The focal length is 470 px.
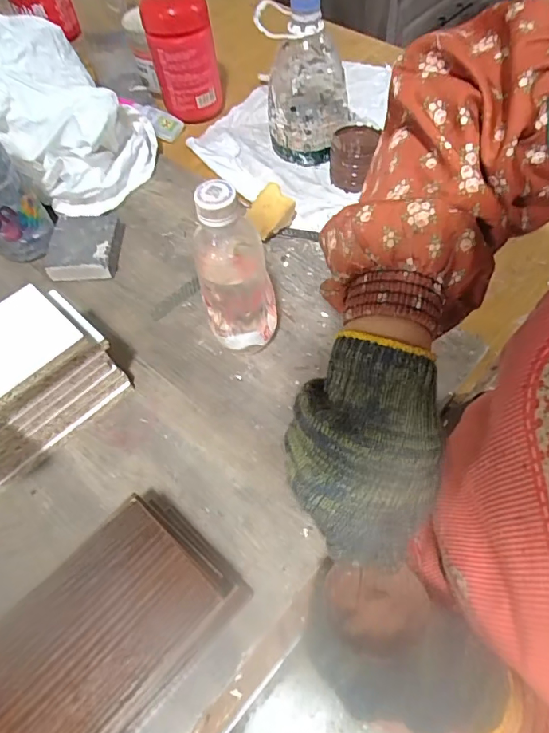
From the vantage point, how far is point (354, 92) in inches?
26.65

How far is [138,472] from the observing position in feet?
1.327

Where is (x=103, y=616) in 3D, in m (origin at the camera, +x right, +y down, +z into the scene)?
(-0.105, 0.153, 0.294)

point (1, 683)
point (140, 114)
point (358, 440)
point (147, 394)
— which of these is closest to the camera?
point (358, 440)

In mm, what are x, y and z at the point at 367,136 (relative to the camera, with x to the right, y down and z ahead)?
(112, -276, 568)

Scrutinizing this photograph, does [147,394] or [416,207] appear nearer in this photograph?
[416,207]

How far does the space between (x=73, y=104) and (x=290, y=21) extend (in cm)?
26.0

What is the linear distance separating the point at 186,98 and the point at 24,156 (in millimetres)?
225

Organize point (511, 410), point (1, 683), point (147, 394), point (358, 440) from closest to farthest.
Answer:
point (358, 440)
point (511, 410)
point (1, 683)
point (147, 394)

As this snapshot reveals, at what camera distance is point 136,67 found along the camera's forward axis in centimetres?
71.1

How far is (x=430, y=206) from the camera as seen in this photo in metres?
0.229

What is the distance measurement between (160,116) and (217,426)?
1.541 ft

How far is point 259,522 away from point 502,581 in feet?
0.622

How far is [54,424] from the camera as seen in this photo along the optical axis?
0.404m

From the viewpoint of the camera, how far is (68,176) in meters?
0.547

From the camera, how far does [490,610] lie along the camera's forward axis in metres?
0.249

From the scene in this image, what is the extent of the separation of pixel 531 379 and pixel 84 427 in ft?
1.172

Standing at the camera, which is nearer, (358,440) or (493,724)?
(358,440)

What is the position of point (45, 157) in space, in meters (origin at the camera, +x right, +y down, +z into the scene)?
(-0.264, -0.241, 0.557)

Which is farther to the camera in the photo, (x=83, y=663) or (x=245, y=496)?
(x=245, y=496)

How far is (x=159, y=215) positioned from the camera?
566 mm

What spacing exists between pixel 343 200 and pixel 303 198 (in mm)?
48

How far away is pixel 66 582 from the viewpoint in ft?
1.000
